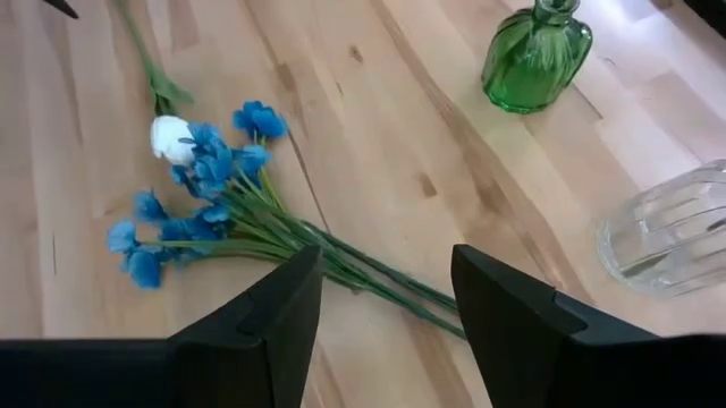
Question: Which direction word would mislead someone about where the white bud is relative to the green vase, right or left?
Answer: Right

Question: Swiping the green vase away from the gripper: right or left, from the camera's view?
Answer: Right

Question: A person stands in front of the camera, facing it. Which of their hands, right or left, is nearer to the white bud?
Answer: Right

